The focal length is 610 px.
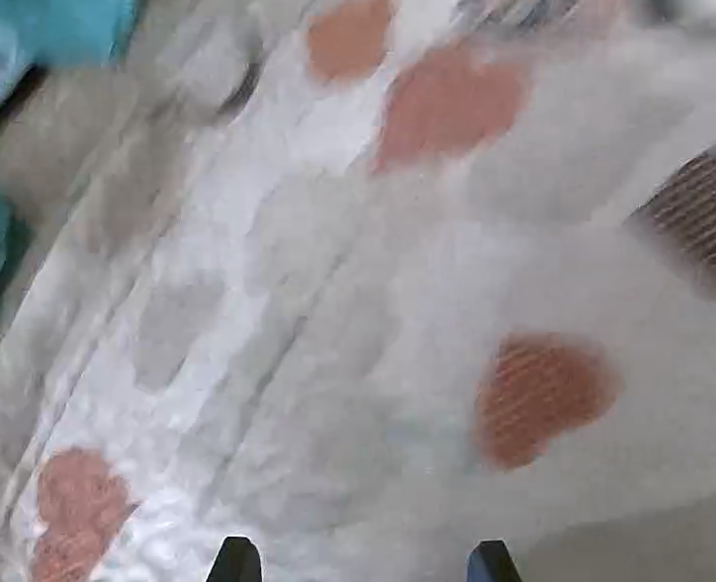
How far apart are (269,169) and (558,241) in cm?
18.5

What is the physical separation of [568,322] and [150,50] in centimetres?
39.0

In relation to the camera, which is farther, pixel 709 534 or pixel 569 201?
pixel 569 201

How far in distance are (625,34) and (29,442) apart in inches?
16.96

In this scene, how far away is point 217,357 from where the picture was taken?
31.6 centimetres

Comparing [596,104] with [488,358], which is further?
[596,104]

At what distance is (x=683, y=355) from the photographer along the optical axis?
0.727ft

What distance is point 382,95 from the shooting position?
36.3 centimetres

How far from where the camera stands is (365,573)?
9.06 inches

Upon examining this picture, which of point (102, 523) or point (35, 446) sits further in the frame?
point (35, 446)

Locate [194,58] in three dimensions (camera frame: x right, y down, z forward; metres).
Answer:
(-0.119, -0.176, 0.420)

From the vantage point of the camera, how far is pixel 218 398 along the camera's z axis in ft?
0.994

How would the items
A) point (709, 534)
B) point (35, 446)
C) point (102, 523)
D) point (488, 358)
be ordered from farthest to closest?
point (35, 446) → point (102, 523) → point (488, 358) → point (709, 534)

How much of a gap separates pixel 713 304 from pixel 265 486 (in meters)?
0.216

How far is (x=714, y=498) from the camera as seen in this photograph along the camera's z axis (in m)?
0.189

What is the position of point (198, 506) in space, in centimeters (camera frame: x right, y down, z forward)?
(-7.9, 10.3, 27.6)

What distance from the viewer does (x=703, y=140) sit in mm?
260

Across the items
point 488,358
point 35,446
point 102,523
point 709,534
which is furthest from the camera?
point 35,446

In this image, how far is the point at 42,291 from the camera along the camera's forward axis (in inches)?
13.90

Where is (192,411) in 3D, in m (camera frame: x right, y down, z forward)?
(-0.087, 0.061, 0.305)

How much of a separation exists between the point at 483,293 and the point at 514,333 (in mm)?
26

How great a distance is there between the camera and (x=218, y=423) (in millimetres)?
295

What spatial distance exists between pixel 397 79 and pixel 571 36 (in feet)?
0.358
